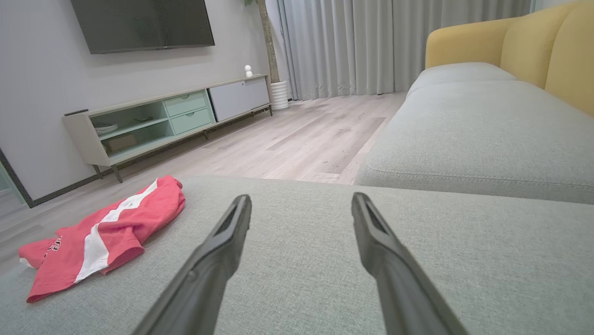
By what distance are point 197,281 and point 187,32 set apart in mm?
2792

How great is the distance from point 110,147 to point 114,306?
1.98 metres

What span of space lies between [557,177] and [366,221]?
0.52 m

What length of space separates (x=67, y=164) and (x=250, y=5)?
8.934 ft

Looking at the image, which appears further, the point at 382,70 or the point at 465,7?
the point at 382,70

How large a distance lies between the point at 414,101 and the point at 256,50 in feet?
9.27

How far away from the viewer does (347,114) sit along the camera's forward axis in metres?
2.58

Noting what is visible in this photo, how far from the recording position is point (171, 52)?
2333 millimetres

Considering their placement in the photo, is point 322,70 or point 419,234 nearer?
point 419,234

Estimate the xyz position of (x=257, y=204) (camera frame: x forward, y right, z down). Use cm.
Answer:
(39.1, -6.2, 5.9)

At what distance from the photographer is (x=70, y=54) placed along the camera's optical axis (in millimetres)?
1679

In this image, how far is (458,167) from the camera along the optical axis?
480 millimetres

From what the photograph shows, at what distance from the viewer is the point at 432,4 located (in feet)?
9.36

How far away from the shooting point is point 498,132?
54.8 cm

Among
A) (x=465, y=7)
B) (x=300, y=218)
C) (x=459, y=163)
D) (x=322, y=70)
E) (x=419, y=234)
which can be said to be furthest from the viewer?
(x=322, y=70)

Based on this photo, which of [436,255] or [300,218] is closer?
[436,255]

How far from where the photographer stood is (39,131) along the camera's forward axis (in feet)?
5.12

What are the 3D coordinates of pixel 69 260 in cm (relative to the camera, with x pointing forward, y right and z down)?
(31.4, -30.3, 12.4)

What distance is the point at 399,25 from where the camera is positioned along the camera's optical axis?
308.5 centimetres

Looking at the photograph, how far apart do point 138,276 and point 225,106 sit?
94.33 inches

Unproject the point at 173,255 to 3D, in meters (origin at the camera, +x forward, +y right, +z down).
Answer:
(0.304, -0.155, 0.110)

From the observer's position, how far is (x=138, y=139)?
198.5 centimetres

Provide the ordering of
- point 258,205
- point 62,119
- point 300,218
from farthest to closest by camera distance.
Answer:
1. point 62,119
2. point 258,205
3. point 300,218
